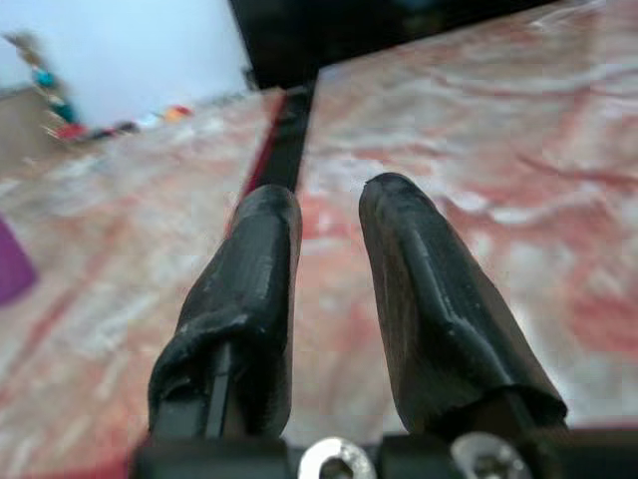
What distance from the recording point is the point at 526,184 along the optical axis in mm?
299

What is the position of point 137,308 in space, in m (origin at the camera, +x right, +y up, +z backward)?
(-0.141, -0.057, -0.314)

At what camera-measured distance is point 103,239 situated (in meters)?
0.462

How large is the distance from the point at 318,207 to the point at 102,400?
0.217m

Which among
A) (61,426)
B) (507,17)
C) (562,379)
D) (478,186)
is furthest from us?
(507,17)

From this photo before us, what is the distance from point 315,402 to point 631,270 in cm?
16.8

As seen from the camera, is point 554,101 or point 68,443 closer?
point 68,443

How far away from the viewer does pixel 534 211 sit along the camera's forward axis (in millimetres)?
268

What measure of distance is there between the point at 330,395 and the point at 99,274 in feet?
0.982

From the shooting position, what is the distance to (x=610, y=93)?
378 millimetres

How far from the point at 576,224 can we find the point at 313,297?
166mm

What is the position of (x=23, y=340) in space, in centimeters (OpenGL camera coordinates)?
(-23.0, -8.2, -31.4)

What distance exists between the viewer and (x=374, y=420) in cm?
16.9

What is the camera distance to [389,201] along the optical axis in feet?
0.284

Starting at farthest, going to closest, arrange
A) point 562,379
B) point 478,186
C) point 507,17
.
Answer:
point 507,17 > point 478,186 > point 562,379

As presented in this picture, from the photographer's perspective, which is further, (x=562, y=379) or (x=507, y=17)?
(x=507, y=17)

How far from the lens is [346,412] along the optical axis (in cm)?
17.5

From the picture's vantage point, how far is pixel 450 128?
42.9cm

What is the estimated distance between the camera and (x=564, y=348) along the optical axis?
172 millimetres

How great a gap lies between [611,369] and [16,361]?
0.360 meters

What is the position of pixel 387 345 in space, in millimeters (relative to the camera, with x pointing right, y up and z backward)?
(14, -23, -84)

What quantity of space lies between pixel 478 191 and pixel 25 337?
0.372 meters

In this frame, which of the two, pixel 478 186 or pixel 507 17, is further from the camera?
pixel 507 17
